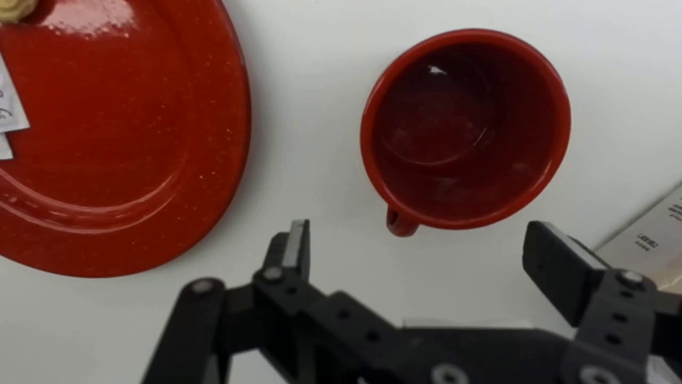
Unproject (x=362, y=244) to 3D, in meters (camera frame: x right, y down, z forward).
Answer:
(0.015, 0.037, 0.290)

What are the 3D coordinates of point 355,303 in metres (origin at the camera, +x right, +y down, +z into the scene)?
(0.003, 0.027, 0.096)

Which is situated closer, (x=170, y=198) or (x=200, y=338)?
(x=200, y=338)

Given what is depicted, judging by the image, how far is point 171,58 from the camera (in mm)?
248

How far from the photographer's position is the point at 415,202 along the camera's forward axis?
0.645 feet

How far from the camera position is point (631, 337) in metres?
0.088

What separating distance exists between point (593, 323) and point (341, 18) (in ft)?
0.682

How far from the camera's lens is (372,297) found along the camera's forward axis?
0.306 meters

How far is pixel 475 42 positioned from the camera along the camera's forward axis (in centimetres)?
16.7

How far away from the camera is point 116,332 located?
331mm

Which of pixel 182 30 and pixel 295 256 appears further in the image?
pixel 182 30

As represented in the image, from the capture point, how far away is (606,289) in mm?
113

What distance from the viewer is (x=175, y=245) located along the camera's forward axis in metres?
0.279

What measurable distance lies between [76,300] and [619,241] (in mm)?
413

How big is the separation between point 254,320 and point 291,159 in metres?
0.169

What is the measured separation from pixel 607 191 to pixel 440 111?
0.423 feet

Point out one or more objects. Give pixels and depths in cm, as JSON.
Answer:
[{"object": "red plate", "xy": [133, 106], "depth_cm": 26.1}, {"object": "red cup", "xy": [469, 128], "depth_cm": 25.3}]

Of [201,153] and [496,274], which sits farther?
[496,274]
